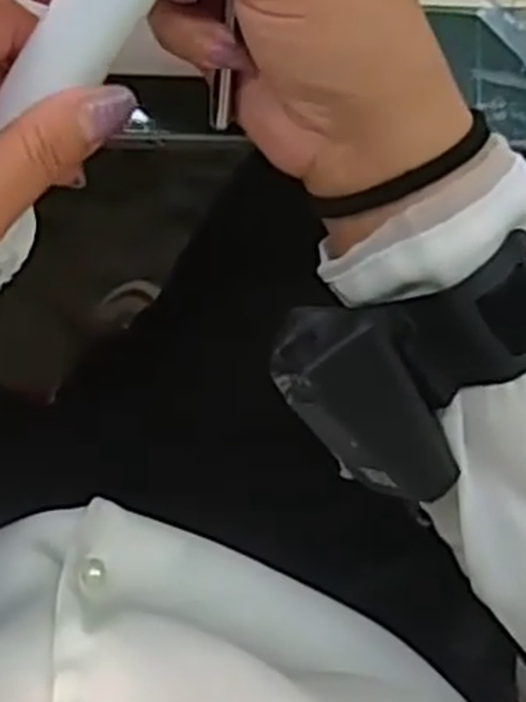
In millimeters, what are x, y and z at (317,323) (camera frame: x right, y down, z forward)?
(16, -9, 281)

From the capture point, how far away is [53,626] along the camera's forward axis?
0.935ft

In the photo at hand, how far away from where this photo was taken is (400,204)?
27.8 cm

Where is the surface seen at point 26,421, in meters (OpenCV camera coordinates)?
(-0.137, 0.040, 0.543)

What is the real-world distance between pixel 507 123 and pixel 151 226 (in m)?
0.774

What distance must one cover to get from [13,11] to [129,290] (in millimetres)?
606

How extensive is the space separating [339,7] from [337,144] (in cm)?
4.0

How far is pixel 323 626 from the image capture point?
34.7 centimetres

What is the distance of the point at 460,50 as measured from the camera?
13.67 inches

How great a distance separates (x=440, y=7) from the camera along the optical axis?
344 millimetres

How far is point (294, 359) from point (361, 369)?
2.0cm

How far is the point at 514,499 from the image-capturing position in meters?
0.307

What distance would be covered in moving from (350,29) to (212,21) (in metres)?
0.044

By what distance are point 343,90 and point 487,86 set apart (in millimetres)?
113

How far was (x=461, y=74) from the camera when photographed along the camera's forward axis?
347mm

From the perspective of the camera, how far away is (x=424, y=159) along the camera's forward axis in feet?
0.884

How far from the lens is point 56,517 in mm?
335

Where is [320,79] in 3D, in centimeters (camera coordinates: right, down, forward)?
(1.6, -7.4, 25.5)
